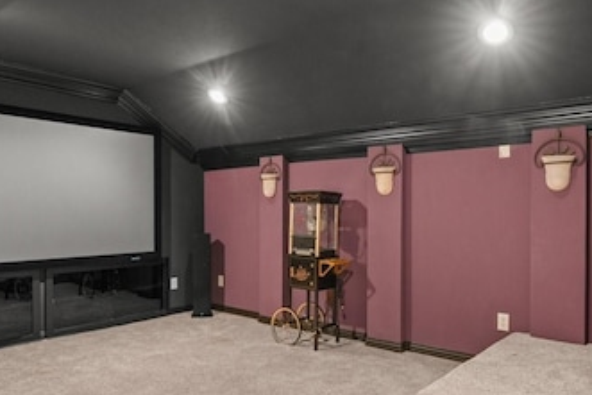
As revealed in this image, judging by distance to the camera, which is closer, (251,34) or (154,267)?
(251,34)

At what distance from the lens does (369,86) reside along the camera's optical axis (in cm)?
403

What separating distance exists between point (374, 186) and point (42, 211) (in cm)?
311

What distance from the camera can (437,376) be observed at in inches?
143

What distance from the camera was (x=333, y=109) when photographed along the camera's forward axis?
4483mm

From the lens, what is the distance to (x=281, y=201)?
17.5ft

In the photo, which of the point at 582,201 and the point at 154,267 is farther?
the point at 154,267

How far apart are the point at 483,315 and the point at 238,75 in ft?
9.30

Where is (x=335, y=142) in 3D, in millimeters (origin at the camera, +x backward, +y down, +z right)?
(-4861, -515, 384)

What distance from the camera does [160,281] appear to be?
5916mm

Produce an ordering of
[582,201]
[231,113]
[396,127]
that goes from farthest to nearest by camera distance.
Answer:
[231,113] > [396,127] > [582,201]

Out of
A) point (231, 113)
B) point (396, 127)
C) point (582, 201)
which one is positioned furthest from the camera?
point (231, 113)

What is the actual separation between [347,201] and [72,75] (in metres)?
2.87

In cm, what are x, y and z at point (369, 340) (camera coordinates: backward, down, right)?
(-450, 129, 67)

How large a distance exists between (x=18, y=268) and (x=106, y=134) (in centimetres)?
158

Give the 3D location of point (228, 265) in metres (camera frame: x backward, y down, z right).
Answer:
(-6.02, 0.81, -0.79)

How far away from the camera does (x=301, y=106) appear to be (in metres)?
4.60

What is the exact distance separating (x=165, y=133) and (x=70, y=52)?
1750 mm

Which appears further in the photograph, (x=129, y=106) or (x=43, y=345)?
(x=129, y=106)

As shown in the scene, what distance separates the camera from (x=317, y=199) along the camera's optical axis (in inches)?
178

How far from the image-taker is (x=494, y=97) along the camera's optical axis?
3663mm

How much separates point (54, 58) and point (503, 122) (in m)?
3.68

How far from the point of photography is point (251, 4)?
3.29 meters
